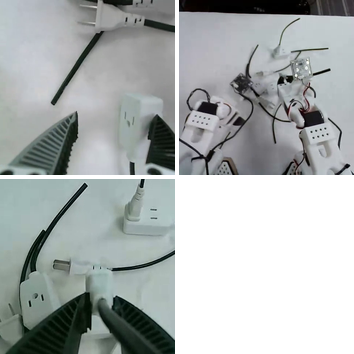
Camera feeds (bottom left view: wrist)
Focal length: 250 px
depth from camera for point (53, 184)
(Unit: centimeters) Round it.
Approx. 32cm
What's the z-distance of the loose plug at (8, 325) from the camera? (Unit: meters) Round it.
Approx. 0.23m
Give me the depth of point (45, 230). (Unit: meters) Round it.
Approx. 0.29m
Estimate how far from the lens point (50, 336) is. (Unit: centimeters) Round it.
Approx. 10cm
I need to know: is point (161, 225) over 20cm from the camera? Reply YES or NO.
YES
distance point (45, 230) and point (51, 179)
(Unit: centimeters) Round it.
Approx. 8cm
